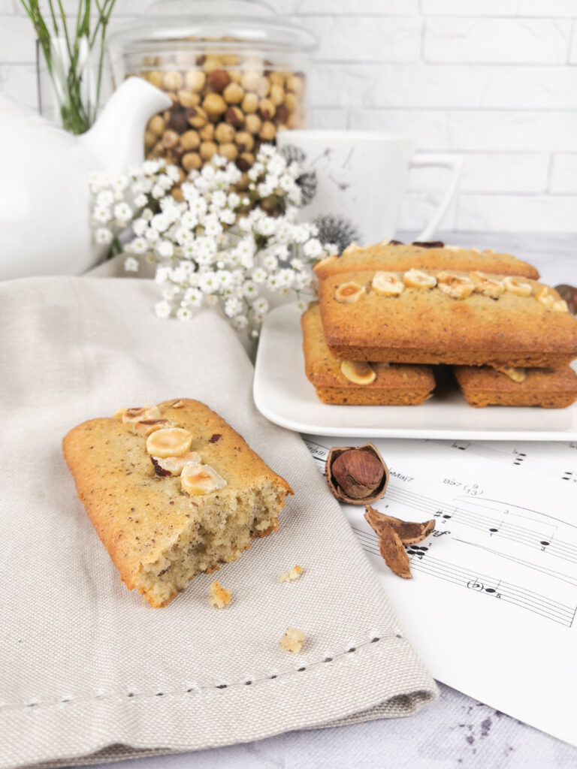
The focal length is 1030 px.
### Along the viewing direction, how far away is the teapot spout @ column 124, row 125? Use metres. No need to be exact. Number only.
0.62

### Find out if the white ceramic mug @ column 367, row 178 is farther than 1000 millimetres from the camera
No

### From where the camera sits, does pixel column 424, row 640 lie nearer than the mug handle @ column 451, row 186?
Yes

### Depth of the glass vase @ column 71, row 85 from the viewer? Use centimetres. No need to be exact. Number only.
67

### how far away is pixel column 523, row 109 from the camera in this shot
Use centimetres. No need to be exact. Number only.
88

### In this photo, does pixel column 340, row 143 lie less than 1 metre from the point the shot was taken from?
Yes

